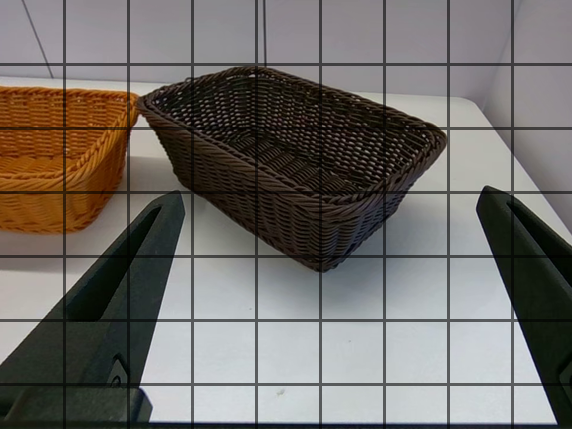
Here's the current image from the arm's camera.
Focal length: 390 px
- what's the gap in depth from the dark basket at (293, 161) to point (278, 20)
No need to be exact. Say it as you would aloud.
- Sixteen centimetres
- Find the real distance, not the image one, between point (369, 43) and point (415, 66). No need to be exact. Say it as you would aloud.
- Nine centimetres
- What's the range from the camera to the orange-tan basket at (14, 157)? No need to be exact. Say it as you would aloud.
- Fifty-two centimetres
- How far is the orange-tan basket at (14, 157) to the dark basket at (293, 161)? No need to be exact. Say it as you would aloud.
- Thirty-eight centimetres
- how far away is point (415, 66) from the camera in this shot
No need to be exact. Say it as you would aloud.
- Sixty-nine centimetres
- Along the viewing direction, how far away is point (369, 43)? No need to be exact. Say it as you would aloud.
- Sixty-seven centimetres
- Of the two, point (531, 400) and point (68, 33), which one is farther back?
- Point (68, 33)
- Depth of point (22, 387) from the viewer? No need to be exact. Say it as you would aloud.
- Six centimetres
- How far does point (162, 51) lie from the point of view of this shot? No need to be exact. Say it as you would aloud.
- Seventy-two centimetres
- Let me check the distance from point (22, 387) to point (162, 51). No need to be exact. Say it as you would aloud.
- Seventy-six centimetres
